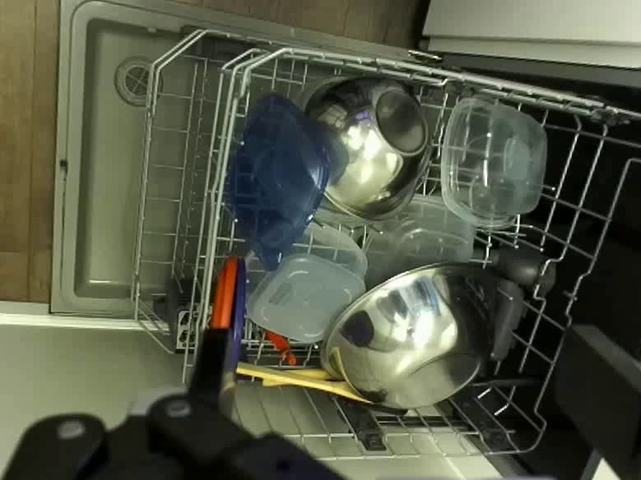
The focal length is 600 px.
<question>would the silver bowl at (365, 109) be more than 7 centimeters across
Format: JSON</question>
<answer>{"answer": true}</answer>
